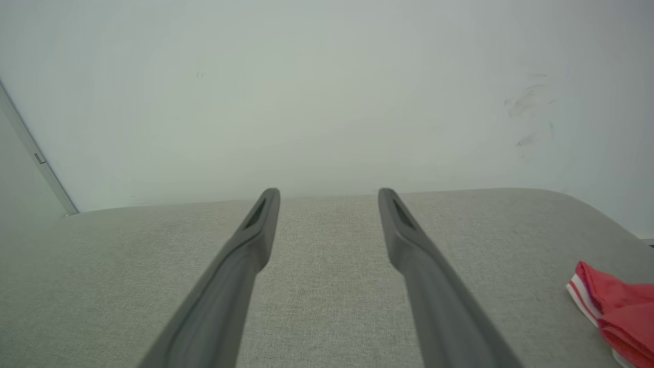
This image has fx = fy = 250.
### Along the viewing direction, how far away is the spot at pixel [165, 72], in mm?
609 millimeters.

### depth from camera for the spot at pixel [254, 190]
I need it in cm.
71.6 centimeters.

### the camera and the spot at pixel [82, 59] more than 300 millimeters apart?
Yep.

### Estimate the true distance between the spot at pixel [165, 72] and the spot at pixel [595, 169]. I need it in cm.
107.2 centimeters.

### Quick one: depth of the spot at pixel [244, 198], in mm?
733 millimeters.

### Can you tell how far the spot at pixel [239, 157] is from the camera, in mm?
681 millimeters.

